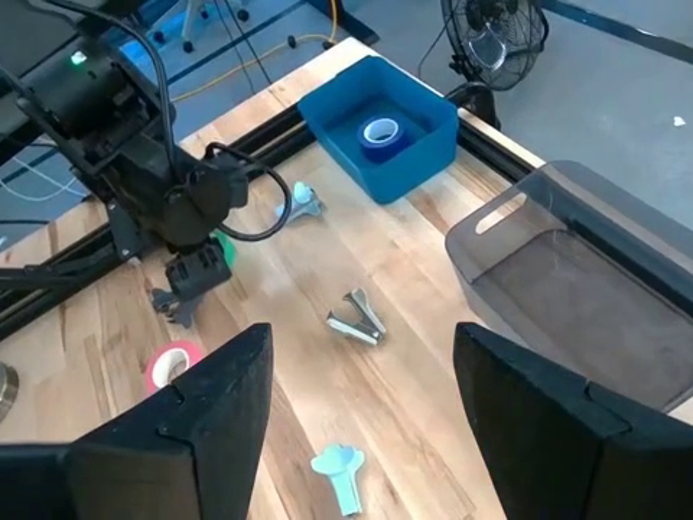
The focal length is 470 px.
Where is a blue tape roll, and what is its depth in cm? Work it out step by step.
Pixel: (383, 137)
Edges: (361, 148), (403, 127)
Size in pixels = √((403 − 361)² + (148 − 127)²) = 47 px
Real size ≈ 5.8 cm
Depth = focal length × real size ÷ size in pixels = 470 × 5.8 ÷ 47 = 58.0 cm
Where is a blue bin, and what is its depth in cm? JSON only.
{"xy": [370, 93], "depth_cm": 64.3}
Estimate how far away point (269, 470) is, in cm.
41.2
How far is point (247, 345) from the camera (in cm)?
9.2
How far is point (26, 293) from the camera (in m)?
0.64
